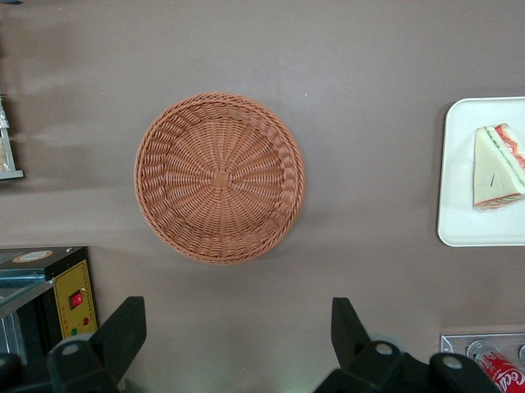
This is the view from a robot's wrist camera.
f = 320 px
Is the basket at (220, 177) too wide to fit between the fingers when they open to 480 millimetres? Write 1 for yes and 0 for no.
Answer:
0
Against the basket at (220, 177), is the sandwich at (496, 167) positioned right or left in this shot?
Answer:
right
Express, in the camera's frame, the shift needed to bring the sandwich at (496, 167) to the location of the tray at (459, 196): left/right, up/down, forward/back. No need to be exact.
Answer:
left 15 millimetres, down 46 millimetres, forward 71 millimetres
